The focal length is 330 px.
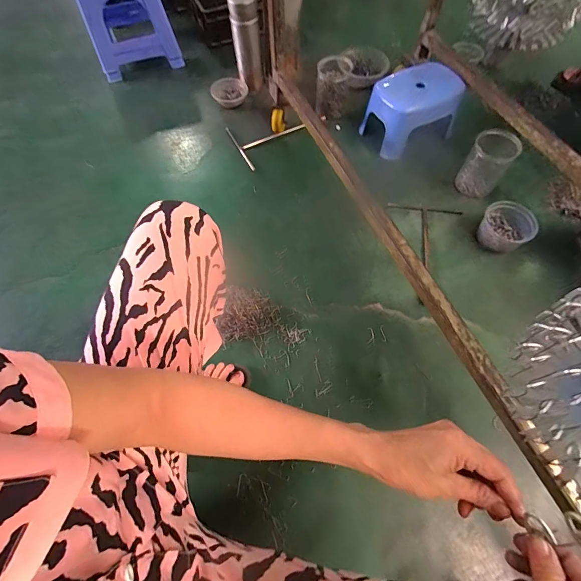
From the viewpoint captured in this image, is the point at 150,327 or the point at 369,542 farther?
the point at 369,542

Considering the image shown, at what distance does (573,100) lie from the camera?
3.563 ft

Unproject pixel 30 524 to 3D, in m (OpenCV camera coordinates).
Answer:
(-0.136, 0.122, 0.174)

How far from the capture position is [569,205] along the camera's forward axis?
85.9 cm

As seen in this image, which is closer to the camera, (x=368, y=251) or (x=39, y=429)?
(x=39, y=429)

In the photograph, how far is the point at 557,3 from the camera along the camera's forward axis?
0.646 meters

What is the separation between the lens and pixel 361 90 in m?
1.113

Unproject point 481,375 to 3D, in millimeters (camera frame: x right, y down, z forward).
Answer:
(300, 134, 524)

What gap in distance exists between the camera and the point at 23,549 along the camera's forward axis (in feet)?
0.563

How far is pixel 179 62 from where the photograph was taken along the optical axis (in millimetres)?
1183

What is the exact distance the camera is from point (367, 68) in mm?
1097

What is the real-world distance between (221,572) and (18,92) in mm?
1564

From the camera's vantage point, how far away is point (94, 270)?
0.810 m

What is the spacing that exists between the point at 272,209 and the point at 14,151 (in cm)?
82.5

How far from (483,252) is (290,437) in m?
0.755

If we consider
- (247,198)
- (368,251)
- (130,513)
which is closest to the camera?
(130,513)

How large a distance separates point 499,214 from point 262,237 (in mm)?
587

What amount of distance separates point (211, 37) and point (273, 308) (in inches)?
43.48

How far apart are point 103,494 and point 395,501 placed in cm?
49.3

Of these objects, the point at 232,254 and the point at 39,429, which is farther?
the point at 232,254

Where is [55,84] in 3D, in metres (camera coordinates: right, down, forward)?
(-0.828, -0.725, 1.175)

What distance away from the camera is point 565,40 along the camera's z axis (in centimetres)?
114.2

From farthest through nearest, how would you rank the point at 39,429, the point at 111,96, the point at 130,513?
the point at 111,96 > the point at 130,513 > the point at 39,429
